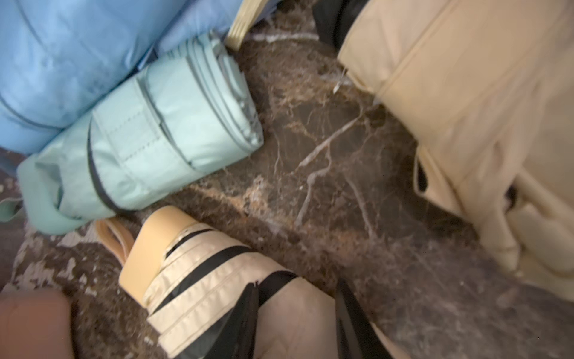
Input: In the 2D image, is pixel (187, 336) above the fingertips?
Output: no
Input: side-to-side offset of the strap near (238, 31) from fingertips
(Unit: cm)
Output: left: 3.2 centimeters
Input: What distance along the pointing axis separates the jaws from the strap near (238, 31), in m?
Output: ~0.074 meters
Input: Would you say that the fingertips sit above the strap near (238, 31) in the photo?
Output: no
